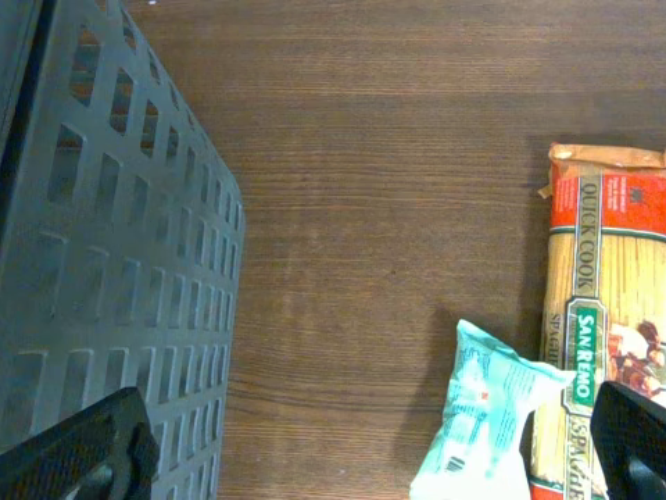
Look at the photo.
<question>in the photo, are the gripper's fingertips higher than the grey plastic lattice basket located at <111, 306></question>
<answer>no</answer>
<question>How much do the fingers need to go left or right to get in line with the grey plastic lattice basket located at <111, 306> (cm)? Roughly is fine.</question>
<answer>left: 10 cm</answer>
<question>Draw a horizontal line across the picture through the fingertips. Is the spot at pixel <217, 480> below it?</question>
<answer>yes</answer>
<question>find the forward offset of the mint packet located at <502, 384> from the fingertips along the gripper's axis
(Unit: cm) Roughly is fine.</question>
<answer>about 17 cm</answer>
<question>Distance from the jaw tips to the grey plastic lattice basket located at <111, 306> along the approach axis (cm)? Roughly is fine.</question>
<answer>about 7 cm</answer>
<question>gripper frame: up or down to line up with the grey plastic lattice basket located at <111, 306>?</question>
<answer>down</answer>
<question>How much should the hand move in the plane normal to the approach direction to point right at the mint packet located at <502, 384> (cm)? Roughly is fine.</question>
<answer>right: 9 cm, down: 14 cm</answer>
